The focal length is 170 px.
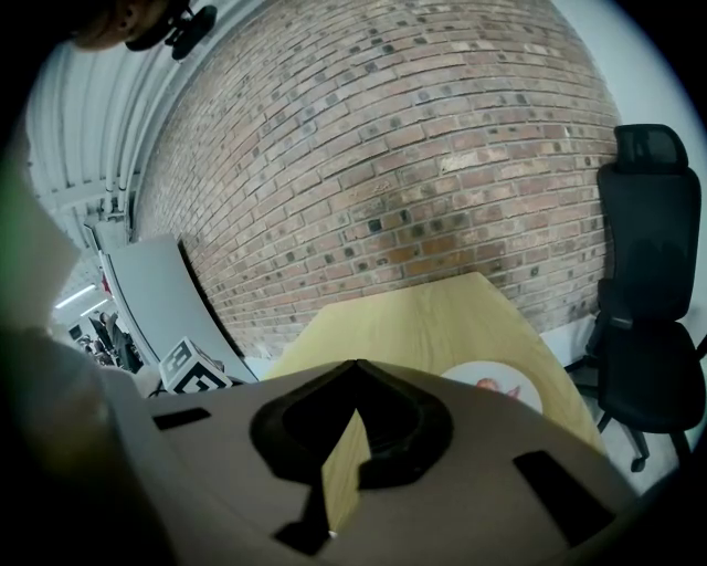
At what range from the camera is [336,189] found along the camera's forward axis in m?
0.53

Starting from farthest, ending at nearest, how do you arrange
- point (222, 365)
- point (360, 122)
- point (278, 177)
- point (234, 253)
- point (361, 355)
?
point (234, 253), point (278, 177), point (360, 122), point (361, 355), point (222, 365)

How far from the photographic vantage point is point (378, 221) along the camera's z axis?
0.54 meters

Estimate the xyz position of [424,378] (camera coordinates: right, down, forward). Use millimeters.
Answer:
(36, 53, 75)

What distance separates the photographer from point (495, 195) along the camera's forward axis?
15.60 inches

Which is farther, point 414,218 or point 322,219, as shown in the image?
point 322,219

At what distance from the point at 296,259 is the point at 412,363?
0.58 m

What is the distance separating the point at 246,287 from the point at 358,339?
766mm

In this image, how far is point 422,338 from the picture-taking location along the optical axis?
12.90 inches

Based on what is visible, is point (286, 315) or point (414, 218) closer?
point (414, 218)

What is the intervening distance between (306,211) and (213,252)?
730 millimetres

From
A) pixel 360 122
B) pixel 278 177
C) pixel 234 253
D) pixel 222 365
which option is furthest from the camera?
pixel 234 253

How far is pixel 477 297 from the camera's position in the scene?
370mm

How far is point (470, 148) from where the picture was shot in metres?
0.37

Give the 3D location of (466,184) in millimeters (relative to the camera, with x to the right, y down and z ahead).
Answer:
(339, -283, 414)

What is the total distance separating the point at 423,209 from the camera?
48.2 centimetres

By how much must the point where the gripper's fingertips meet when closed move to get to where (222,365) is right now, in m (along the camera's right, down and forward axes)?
(-0.214, 0.094, 0.107)

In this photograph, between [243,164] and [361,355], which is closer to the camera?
[361,355]

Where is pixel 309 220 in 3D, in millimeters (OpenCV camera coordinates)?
(-172, -212, 596)

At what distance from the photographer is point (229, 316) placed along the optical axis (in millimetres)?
1034

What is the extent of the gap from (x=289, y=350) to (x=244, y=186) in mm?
712

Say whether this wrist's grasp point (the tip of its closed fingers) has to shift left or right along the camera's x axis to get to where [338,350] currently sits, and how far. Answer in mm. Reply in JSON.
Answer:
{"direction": "left", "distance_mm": 35}

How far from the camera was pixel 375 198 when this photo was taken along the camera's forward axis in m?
0.51

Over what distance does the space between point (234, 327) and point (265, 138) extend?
122.8 cm

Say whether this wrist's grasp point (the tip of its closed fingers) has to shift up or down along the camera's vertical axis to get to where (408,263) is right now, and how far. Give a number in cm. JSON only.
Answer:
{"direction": "up", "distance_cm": 9.9}

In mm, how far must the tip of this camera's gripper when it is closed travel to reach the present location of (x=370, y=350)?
275

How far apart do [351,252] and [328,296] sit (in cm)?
22.8
